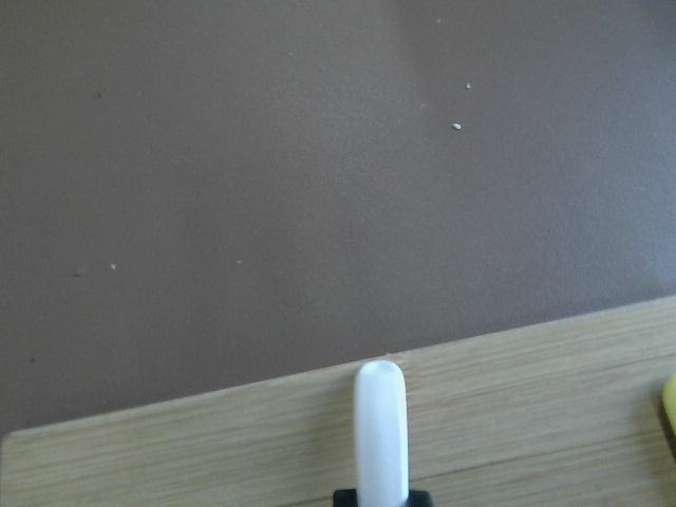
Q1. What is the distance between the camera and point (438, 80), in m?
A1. 0.239m.

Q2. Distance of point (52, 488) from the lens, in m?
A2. 0.168m.

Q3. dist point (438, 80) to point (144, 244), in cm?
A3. 15.9cm.

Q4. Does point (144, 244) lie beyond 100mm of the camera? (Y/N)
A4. Y.

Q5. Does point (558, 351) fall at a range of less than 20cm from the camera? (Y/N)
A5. Y.

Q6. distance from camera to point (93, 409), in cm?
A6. 19.5cm.

